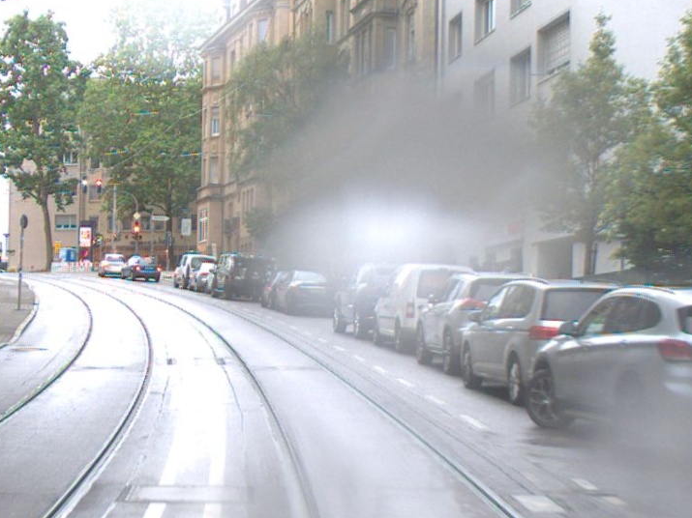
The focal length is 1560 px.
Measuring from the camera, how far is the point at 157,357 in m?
29.5

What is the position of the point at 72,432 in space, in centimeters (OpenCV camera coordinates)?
(-286, 173, 1618)

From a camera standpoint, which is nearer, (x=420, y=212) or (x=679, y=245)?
(x=679, y=245)

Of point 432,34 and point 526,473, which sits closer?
point 526,473

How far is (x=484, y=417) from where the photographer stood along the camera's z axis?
18705mm

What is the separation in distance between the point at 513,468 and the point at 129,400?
25.3 ft

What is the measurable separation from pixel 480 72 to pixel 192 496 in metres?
45.9

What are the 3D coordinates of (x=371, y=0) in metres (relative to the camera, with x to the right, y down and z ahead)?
(1.08, -11.00, 70.07)

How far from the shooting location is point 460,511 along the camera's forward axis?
10.7m

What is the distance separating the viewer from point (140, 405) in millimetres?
19336

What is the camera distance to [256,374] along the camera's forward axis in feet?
83.3

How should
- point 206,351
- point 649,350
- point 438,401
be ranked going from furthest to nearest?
point 206,351, point 438,401, point 649,350

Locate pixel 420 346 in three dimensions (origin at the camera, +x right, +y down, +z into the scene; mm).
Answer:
(1408, 1585, 29692)

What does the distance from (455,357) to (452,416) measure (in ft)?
26.7

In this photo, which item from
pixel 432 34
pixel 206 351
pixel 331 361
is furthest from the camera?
pixel 432 34

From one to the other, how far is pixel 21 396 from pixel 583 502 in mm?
10635

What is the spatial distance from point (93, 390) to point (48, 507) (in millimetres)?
10980

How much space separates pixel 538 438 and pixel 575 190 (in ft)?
63.8

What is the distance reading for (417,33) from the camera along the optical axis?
66.2 m

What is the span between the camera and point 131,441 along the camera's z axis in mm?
14914

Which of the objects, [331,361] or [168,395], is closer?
[168,395]

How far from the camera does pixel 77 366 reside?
26.4 m

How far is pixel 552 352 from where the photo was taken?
18.1 metres
